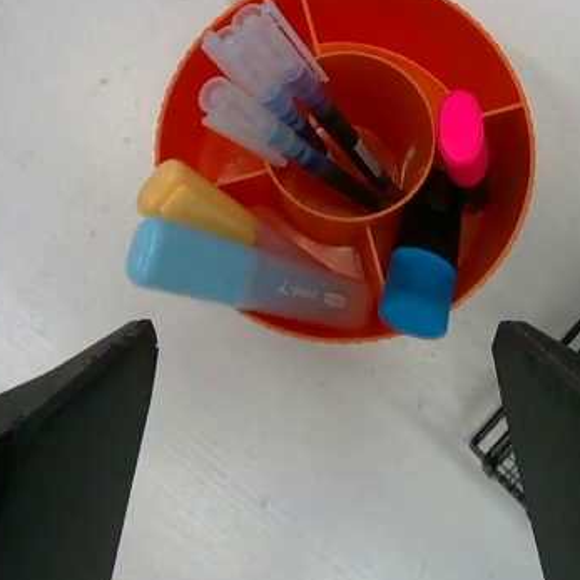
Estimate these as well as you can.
The along-axis distance from the fingertips to the orange holder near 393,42 works out to 0.18 metres.
To center on the blue highlighter near 422,268, the arm must translate right.
To center on the orange holder, the arm must translate right.
Looking down the gripper's axis, the fingertips are behind the blue highlighter near 422,268 by 0.07 metres.
